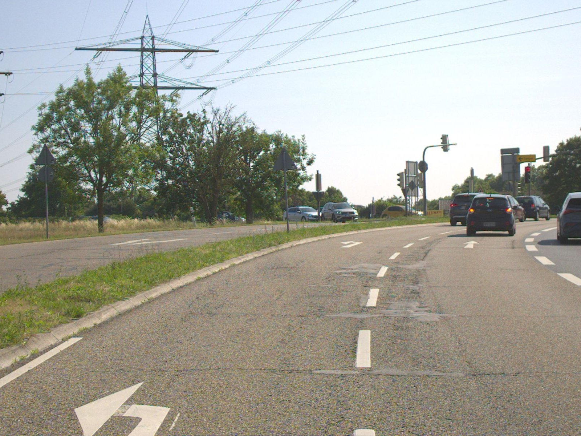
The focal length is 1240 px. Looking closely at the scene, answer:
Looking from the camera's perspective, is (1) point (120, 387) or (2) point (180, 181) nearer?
(1) point (120, 387)

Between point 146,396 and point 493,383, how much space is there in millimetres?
2861

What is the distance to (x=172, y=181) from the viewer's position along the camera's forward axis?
218 ft

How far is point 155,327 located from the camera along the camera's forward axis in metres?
14.2

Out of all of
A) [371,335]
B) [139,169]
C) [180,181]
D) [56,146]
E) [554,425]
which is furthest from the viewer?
[180,181]

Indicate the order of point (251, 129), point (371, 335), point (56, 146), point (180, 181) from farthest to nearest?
point (251, 129) > point (180, 181) > point (56, 146) > point (371, 335)

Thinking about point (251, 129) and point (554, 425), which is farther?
point (251, 129)

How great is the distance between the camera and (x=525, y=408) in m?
9.05

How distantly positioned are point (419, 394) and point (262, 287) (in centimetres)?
1080

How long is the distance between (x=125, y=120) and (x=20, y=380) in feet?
146

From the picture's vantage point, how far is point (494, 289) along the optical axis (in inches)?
783

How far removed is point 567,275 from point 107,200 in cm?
3347

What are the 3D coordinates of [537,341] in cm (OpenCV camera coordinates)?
(259, 128, 1308)

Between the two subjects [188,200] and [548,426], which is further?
[188,200]

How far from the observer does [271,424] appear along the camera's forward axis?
8.36m

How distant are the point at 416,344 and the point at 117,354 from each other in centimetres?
310

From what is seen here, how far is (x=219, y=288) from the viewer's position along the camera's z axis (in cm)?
1983

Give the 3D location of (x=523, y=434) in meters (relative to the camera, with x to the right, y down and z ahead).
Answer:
(1.50, 1.39, 8.07)

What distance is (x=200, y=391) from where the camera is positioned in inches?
385

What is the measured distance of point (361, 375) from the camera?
10.6 meters

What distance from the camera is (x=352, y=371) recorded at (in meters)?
10.9

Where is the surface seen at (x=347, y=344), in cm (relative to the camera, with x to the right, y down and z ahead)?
(58, 129, 1280)

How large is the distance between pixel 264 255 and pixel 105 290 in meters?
12.5
